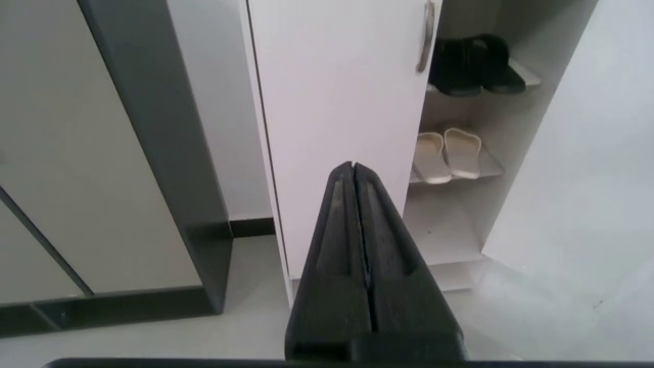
(1) Of pixel x=221, y=85 and pixel x=579, y=53, which is a longer way from the camera?
Solution: pixel x=221, y=85
(2) which one is more distant pixel x=504, y=15 or pixel x=481, y=312
Solution: pixel x=481, y=312
(3) What distance is pixel x=464, y=149 from the camera at? Roughly is fine.
Solution: approx. 29 inches
(4) How far does pixel x=504, y=15 sit from pixel x=417, y=156? Roughly is fine.
Solution: approx. 13 inches
